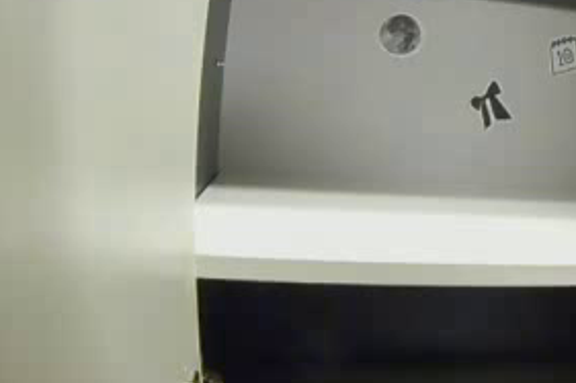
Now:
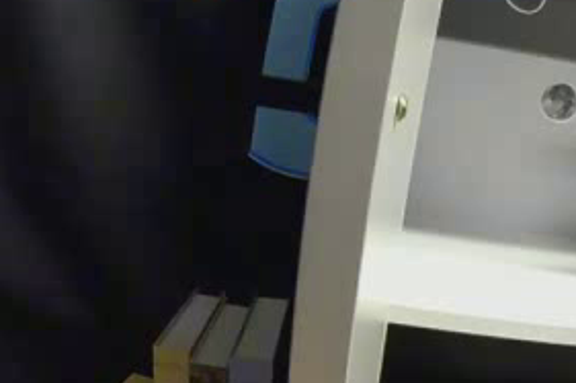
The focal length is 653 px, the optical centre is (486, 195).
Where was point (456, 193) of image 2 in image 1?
[287, 142]
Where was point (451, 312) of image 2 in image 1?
[280, 259]
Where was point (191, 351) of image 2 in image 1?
hidden
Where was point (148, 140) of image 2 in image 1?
out of view
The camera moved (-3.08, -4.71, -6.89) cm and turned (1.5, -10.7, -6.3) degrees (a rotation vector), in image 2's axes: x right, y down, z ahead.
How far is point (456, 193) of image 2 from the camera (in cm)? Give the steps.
In image 1: (287, 142)
Lens distortion: too large to triangulate
Estimated depth ≈ 69.2 cm
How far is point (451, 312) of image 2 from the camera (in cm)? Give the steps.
In image 1: (280, 259)
Lens distortion: too large to triangulate
Estimated depth ≈ 41.3 cm
